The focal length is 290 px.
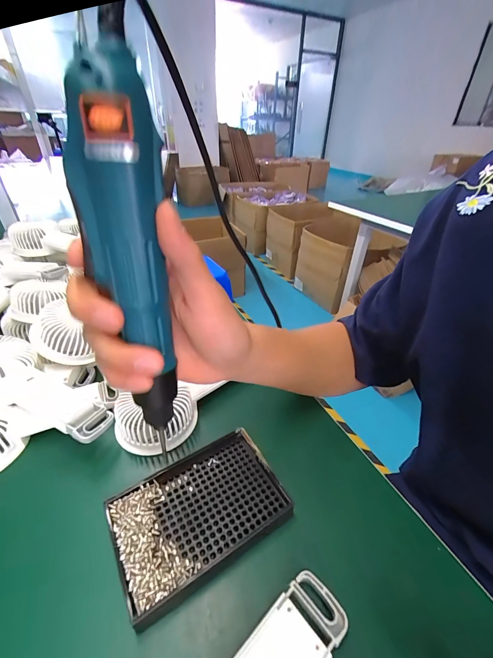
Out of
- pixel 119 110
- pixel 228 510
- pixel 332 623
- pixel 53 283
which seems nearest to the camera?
pixel 119 110

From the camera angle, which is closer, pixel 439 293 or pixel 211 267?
pixel 439 293

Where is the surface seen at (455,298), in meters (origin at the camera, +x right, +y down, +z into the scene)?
(0.182, -0.026, 0.251)

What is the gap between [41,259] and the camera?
1.688ft

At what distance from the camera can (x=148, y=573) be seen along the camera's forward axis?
21.0 centimetres

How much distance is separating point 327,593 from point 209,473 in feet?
0.415

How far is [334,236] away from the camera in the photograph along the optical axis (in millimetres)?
2008

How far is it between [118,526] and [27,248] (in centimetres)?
47.5

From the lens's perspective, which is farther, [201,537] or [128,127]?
[201,537]

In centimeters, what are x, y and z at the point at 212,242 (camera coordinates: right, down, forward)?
(-19.1, -48.4, 161.9)

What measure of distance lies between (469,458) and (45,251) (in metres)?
0.641

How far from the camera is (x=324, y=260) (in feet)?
6.476

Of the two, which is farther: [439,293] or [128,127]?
[439,293]

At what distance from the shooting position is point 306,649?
0.176 metres

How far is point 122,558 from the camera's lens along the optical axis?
0.214m

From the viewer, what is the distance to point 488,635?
0.191 meters

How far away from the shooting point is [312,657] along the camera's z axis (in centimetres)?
17.3

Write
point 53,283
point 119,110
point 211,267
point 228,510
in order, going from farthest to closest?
point 211,267, point 53,283, point 228,510, point 119,110

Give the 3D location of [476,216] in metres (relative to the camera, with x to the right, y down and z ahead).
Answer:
(0.179, -0.088, 0.226)

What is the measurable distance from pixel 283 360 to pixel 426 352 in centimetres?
13.5

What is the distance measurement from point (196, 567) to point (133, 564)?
46 mm

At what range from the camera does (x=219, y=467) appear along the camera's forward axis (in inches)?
10.99

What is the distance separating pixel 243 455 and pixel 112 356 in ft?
0.601
